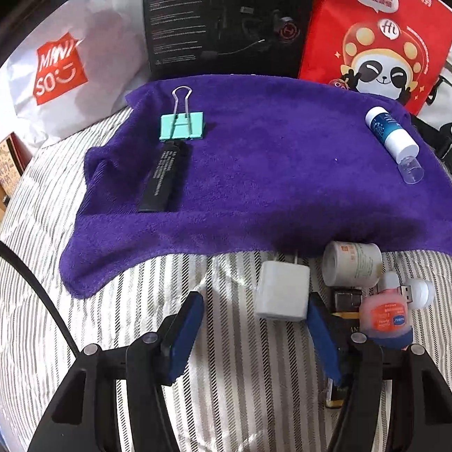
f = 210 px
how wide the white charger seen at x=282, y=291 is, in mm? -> 27 millimeters
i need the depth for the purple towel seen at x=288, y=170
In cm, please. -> 16.9 centimeters
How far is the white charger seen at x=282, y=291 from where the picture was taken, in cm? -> 10.6 centimeters
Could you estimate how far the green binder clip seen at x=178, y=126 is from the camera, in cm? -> 17.2 centimeters
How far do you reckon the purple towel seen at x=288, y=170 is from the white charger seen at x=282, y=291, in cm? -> 10.6 centimeters
